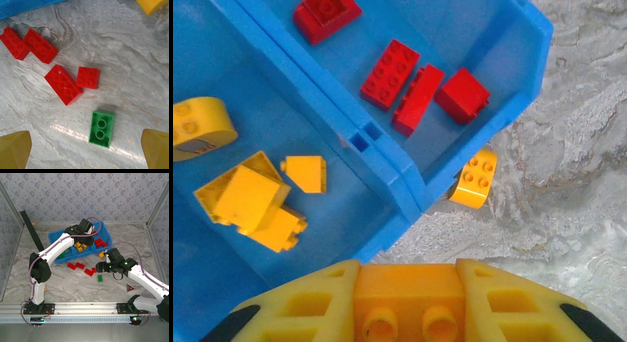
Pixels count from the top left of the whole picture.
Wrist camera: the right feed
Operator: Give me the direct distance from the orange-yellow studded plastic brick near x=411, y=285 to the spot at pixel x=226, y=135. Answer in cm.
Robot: 23.7 centimeters
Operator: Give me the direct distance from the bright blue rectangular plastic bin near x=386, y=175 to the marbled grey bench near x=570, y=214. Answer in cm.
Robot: 23.9 centimeters
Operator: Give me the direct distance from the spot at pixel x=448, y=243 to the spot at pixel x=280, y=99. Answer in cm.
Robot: 21.7 centimeters
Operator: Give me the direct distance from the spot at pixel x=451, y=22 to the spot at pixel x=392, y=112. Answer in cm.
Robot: 9.8 centimeters
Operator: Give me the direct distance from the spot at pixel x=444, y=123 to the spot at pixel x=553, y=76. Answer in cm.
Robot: 14.5 centimeters
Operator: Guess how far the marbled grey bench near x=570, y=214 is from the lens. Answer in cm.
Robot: 30.1 centimeters
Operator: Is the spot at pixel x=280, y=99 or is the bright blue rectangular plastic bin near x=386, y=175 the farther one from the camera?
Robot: the spot at pixel x=280, y=99
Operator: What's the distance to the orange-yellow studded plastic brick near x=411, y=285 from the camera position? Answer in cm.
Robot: 7.6 centimeters
